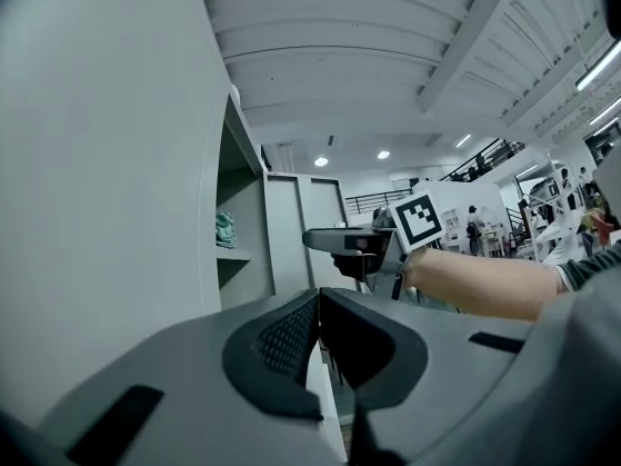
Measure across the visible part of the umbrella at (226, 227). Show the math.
Real span ≈ 6.3 cm
Edge pixels: (226, 211), (226, 247)
Span in pixels = 247 - 211 = 36 px
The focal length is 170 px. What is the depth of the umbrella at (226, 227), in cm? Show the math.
Depth = focal length * real span / span in pixels = 170 * 6.3 / 36 = 29.8 cm
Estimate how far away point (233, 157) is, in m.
0.38
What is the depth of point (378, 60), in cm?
103.0
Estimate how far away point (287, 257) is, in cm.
41.3
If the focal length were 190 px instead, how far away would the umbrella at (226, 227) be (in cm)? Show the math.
Depth = focal length * real span / span in pixels = 190 * 6.3 / 36 = 33.2 cm
